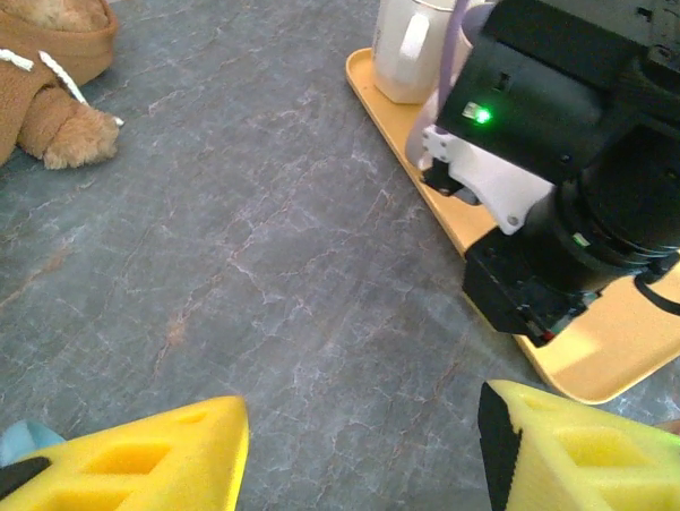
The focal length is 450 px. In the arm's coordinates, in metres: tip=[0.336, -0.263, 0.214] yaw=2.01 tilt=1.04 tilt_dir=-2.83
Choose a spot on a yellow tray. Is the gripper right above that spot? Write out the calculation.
Yellow tray: at (614, 346)
Going straight down, the gripper lands at: (295, 483)
Offset right in the picture ≈ 0.236 m
Offset up in the picture ≈ 0.095 m
Picture right, in the arm's axes = (cos(yaw), sin(yaw)) = (cos(2.01), sin(2.01)) = (-0.425, 0.905)
Picture up, in the arm's axes = (-sin(yaw), cos(yaw)) = (-0.905, -0.425)
Move = offset right × picture right + offset up × picture up = 0.236 × (-0.425, 0.905) + 0.095 × (-0.905, -0.425) = (-0.186, 0.173) m
New position = tip + move = (0.336, -0.263) + (-0.186, 0.173) = (0.150, -0.090) m
Distance to move = √((-0.186)² + 0.173²) = 0.254 m
Lined up (within 0.02 m)? 0.254 ≥ 0.02, so no
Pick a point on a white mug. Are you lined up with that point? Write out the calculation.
White mug: at (403, 6)
Going straight down, the gripper lands at: (295, 483)
Offset right in the picture ≈ 0.052 m
Offset up in the picture ≈ 0.317 m
Picture right, in the arm's axes = (cos(yaw), sin(yaw)) = (cos(2.01), sin(2.01)) = (-0.425, 0.905)
Picture up, in the arm's axes = (-sin(yaw), cos(yaw)) = (-0.905, -0.425)
Move = offset right × picture right + offset up × picture up = 0.052 × (-0.425, 0.905) + 0.317 × (-0.905, -0.425) = (-0.309, -0.088) m
New position = tip + move = (0.336, -0.263) + (-0.309, -0.088) = (0.027, -0.351) m
Distance to move = √((-0.309)² + (-0.088)²) = 0.321 m
Lined up (within 0.02 m)? 0.321 ≥ 0.02, so no
